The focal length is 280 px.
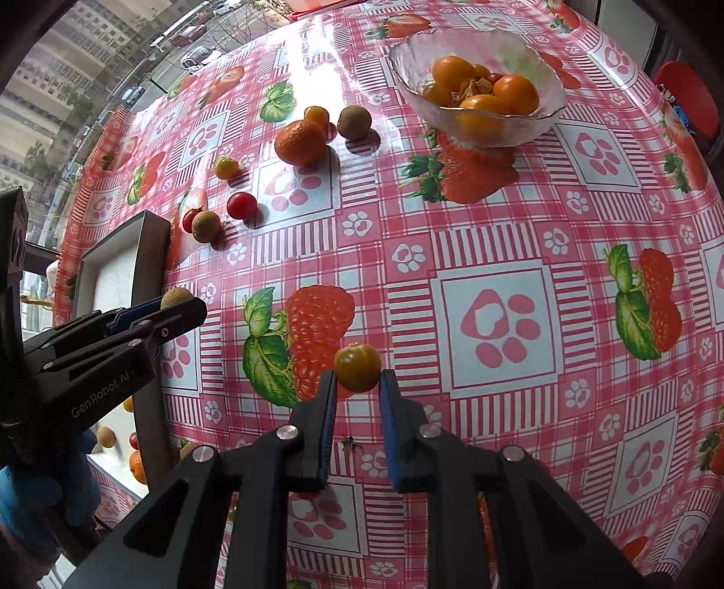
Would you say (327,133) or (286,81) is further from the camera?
(286,81)

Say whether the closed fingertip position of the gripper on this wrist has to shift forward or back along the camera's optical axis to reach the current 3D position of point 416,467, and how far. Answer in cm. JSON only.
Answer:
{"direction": "back", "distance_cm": 6.3}

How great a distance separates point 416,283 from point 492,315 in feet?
0.155

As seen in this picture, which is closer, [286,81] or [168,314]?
[168,314]

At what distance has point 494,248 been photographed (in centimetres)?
14.7

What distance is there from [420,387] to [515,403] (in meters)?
0.058

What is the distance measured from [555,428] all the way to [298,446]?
148 millimetres

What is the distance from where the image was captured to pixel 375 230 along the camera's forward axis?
16.9 centimetres

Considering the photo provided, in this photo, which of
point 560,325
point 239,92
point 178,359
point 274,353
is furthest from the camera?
point 239,92

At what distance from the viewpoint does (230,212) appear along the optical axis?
0.620ft

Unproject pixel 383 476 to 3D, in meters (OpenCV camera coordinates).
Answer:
(0.017, 0.101, 0.146)

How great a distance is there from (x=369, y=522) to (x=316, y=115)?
0.976 feet

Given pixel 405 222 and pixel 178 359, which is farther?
pixel 178 359

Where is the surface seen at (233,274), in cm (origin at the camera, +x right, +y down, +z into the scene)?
(-9.3, -2.7, 19.6)

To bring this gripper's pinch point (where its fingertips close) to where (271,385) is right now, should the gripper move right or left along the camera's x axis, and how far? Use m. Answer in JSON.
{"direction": "left", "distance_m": 0.057}

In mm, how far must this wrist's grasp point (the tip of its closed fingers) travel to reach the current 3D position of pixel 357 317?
47

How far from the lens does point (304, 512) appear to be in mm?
156

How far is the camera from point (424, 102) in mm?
129

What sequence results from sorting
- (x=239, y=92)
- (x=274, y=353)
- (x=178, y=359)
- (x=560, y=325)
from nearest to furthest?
(x=560, y=325)
(x=274, y=353)
(x=178, y=359)
(x=239, y=92)

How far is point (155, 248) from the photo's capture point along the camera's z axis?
215 millimetres

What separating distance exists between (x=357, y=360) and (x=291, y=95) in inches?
10.49

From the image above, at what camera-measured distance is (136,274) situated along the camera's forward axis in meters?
0.191

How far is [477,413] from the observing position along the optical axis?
0.138 meters

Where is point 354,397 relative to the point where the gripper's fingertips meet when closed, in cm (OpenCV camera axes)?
(-0.1, 1.5, 2.9)

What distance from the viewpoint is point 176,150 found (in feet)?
0.863

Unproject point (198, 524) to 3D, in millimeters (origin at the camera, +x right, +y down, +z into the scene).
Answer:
(-34, 47, 40)

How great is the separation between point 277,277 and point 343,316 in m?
0.055
